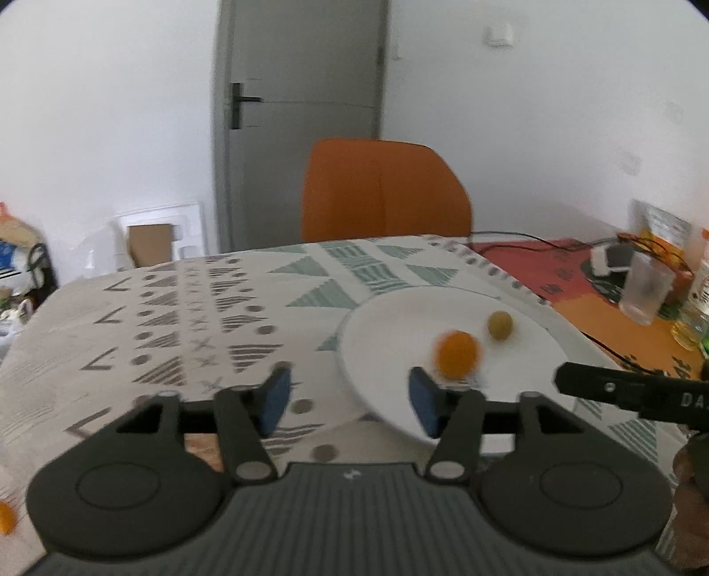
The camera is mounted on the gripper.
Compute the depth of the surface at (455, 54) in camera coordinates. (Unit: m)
The depth is 1.009 m.
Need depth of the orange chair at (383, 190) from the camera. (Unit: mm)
Roughly 821 mm from the viewpoint.
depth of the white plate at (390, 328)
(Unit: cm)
30.2 cm from the camera.
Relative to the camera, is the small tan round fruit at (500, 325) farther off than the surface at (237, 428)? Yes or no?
yes
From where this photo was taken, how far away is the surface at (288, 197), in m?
That's 1.651 m.
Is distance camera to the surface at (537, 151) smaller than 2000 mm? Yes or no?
yes
